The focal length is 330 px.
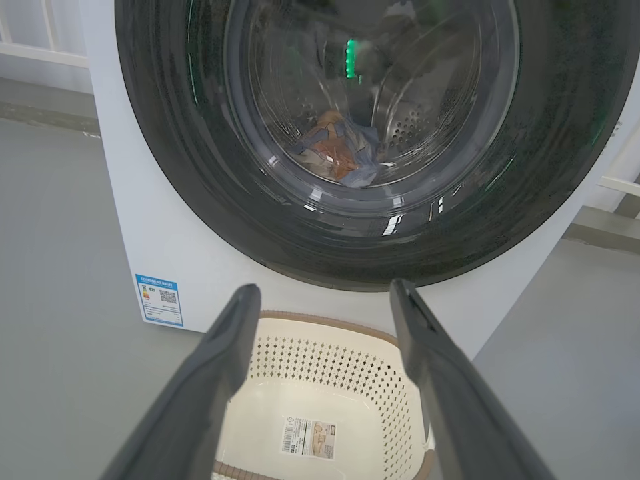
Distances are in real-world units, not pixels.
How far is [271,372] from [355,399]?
14.7 centimetres

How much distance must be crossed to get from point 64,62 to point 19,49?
0.521ft

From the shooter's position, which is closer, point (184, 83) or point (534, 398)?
point (184, 83)

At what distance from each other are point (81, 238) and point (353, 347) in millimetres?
652

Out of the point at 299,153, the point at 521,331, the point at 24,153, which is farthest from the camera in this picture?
the point at 24,153

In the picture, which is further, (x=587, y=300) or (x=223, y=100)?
(x=587, y=300)

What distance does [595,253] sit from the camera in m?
1.158

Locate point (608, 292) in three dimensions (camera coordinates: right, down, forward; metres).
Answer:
(0.903, 0.165, 0.956)

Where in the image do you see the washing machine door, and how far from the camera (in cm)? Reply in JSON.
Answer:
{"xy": [175, 167], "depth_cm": 37.2}

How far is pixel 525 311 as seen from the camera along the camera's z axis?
0.804 m

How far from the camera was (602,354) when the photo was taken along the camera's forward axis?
2.374 ft

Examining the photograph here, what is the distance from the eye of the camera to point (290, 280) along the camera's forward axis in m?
0.489

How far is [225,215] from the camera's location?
1.310ft

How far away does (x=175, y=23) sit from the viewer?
0.300m

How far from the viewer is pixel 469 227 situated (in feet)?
1.210

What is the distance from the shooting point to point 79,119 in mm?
1059

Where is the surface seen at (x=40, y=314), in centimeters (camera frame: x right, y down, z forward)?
(-48.9, 13.0, 57.3)

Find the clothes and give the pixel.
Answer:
[335,150]

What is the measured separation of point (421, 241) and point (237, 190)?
23.0 cm
